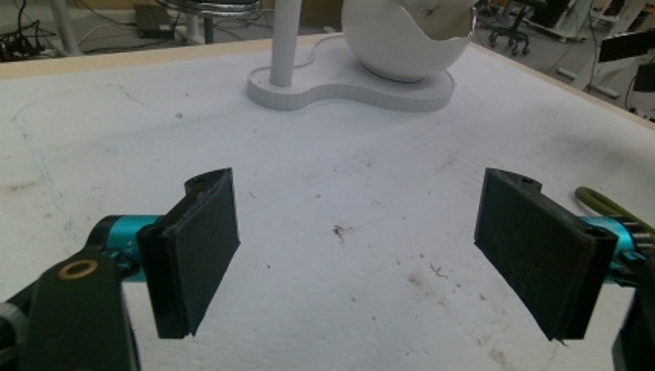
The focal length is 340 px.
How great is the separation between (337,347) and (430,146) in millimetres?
205

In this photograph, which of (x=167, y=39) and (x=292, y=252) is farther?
(x=167, y=39)

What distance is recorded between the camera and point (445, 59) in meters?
0.328

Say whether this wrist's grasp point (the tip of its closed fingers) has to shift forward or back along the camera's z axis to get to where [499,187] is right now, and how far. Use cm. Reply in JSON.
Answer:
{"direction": "back", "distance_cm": 1.8}

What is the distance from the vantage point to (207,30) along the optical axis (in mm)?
1102

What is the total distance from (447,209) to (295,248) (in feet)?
0.382

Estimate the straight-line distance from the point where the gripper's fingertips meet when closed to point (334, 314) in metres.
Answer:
0.074

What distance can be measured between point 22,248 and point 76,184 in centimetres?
4.5

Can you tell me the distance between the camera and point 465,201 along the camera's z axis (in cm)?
25.0

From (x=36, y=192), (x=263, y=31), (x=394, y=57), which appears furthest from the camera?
(x=263, y=31)

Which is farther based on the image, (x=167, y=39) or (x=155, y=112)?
(x=167, y=39)

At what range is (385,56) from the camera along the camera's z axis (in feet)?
1.079

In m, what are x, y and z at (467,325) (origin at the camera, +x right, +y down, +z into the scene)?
(0.072, 0.072, 0.172)

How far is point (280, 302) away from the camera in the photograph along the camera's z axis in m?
0.162

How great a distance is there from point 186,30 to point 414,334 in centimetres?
208.3

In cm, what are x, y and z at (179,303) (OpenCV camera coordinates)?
(-3.1, 2.5, 6.9)

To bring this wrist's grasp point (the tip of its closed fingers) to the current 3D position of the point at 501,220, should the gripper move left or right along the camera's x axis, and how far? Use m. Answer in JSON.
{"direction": "right", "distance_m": 0.039}

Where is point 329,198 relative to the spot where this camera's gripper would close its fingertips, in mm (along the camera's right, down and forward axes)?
(-8, 1, 110)

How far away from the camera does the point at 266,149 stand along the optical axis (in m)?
0.250

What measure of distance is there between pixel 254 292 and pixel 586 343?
178 millimetres

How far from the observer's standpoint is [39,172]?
19.2cm

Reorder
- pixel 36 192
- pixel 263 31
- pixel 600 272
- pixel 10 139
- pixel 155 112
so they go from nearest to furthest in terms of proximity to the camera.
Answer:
pixel 600 272, pixel 36 192, pixel 10 139, pixel 155 112, pixel 263 31

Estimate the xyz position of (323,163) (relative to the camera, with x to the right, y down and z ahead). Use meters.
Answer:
(-0.003, -0.017, 0.252)

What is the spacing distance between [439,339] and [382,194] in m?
0.103

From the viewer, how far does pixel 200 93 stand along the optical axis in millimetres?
291

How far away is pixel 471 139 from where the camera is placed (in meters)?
0.327

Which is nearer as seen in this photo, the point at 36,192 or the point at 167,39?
the point at 36,192
